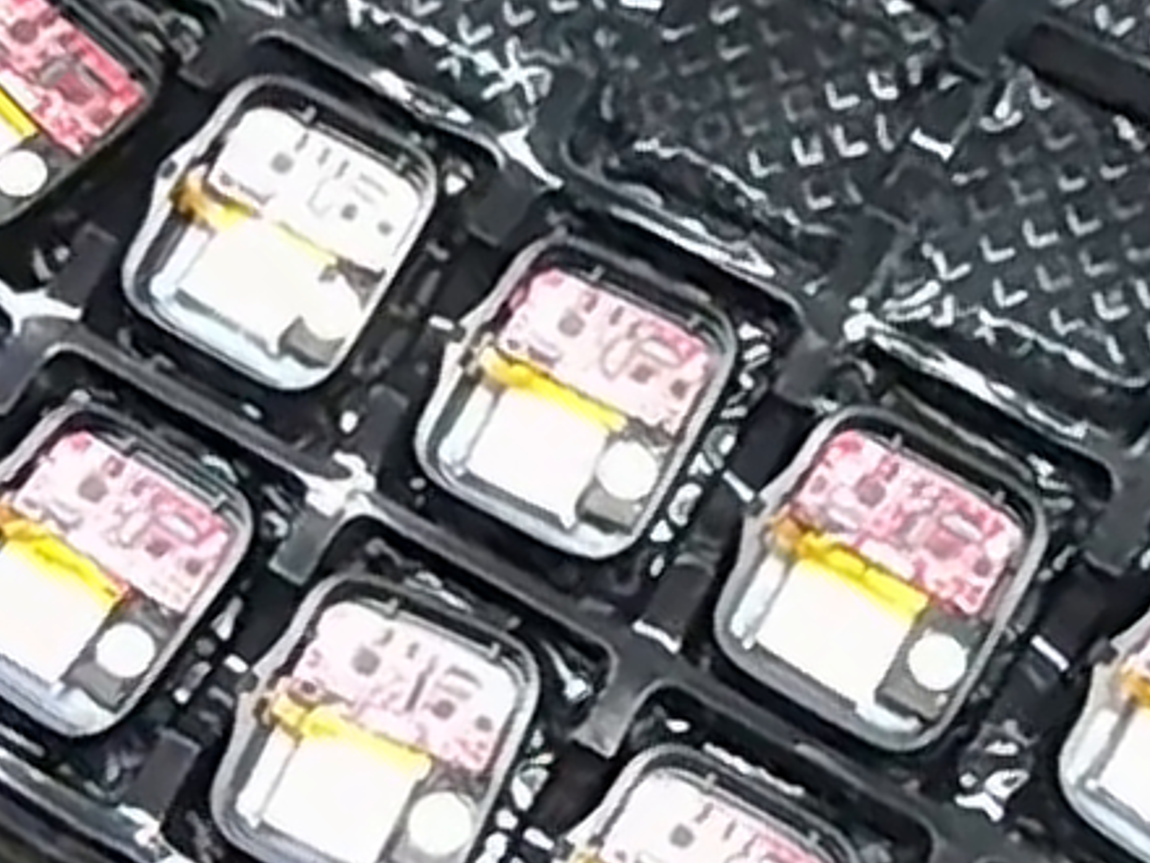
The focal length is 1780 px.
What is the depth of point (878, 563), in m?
0.247
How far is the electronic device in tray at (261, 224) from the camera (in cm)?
26.7
